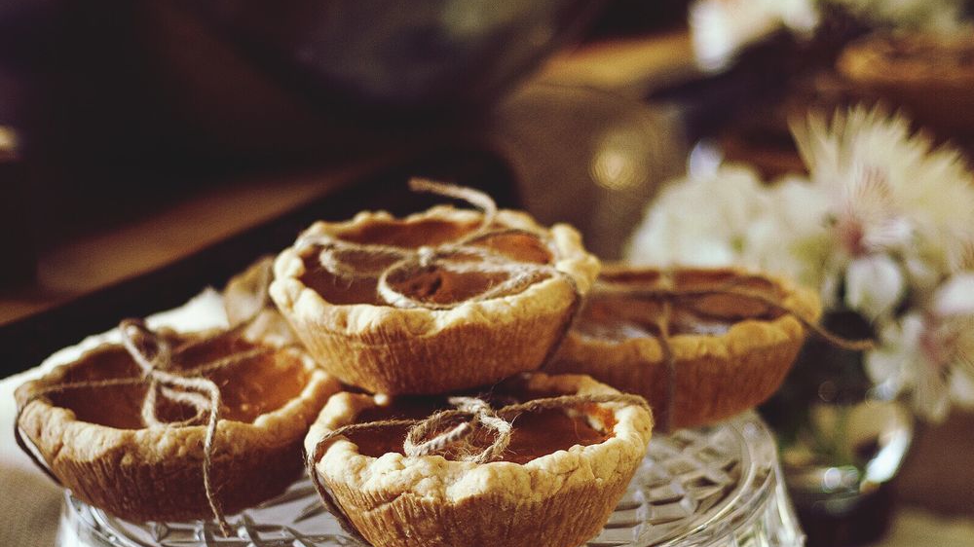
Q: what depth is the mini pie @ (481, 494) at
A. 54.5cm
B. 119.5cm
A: A
